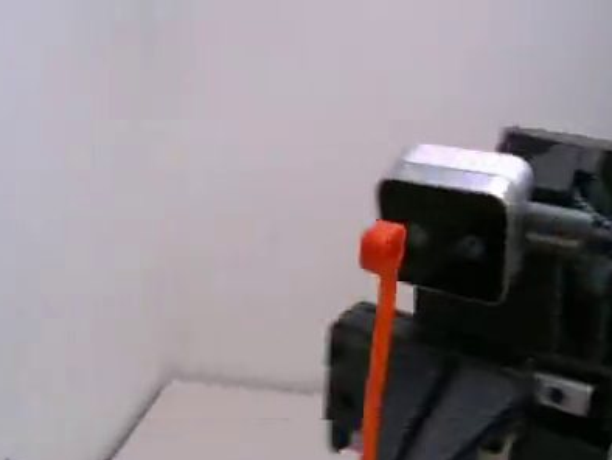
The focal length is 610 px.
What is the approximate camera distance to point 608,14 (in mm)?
803

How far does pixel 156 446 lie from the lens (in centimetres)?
86.0

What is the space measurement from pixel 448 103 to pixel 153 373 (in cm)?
62.7

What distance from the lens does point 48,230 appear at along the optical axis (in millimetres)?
697

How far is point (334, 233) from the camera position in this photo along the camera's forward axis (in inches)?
37.08

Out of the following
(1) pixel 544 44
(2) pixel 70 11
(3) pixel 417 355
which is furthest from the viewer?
(1) pixel 544 44

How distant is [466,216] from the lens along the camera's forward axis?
171 millimetres

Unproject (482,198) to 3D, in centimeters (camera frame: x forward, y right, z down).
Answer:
(16.5, 4.8, -0.9)

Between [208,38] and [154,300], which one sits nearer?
[208,38]

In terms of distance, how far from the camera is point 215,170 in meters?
0.950

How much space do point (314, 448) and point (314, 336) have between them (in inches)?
7.49

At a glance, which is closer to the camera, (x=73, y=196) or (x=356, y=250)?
(x=73, y=196)

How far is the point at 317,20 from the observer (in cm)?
87.0

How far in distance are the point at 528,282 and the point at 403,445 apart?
0.067 metres

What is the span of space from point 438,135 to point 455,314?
2.297 feet

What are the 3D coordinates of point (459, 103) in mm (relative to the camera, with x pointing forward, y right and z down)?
(863, 216, -178)

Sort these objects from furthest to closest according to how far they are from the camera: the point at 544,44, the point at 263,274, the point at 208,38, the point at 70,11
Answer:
the point at 263,274, the point at 208,38, the point at 544,44, the point at 70,11

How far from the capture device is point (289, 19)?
2.872 feet

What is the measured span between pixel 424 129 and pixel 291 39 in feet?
0.751

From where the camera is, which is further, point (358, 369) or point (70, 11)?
point (70, 11)

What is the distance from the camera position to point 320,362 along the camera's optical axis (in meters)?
1.002

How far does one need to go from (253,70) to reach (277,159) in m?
0.131

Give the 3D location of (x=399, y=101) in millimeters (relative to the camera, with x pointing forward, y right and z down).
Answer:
(876, 135, -182)
